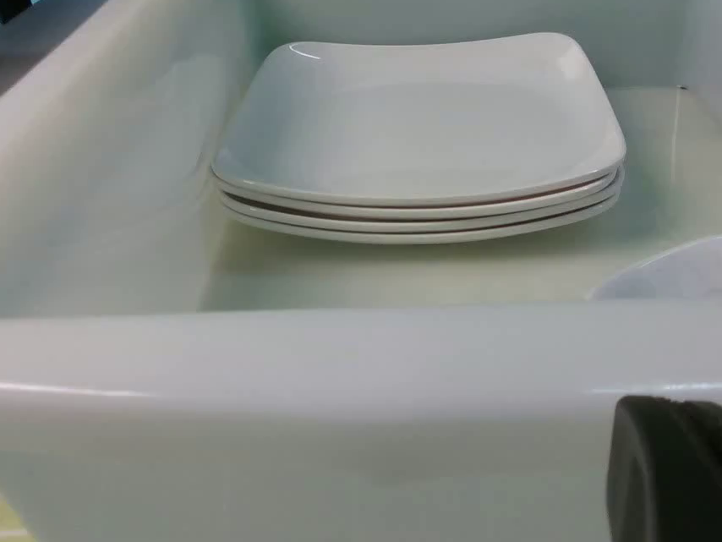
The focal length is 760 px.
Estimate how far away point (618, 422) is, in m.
0.115
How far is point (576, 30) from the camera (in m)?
0.594
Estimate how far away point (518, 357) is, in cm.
15.2
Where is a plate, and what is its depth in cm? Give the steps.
Position in the image: (447, 124)
Edges: (228, 129), (614, 114)
Size in the image = sqrt((614 - 228)**2 + (129 - 114)**2) = 386 px
Actual size ~ 23.3 cm
Distance = focal length * actual size / size in the image = 760 * 23.3 / 386 = 45.9 cm
